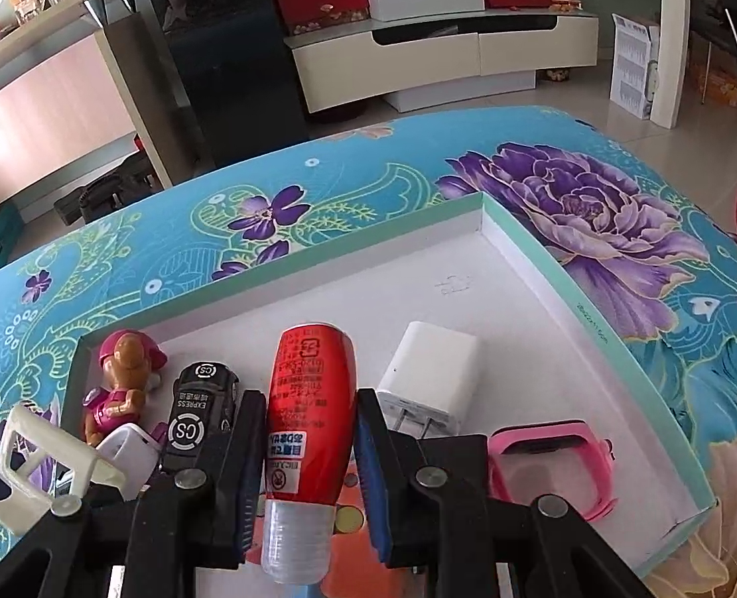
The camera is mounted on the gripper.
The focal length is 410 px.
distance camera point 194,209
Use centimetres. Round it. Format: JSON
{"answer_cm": 33}
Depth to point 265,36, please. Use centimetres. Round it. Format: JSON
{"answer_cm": 95}
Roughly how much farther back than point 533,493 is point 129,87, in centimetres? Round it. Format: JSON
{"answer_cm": 55}
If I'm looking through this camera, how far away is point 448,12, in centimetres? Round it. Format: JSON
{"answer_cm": 112}
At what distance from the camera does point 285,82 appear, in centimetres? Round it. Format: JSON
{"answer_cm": 107}
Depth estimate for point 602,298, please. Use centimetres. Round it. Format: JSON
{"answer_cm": 22}
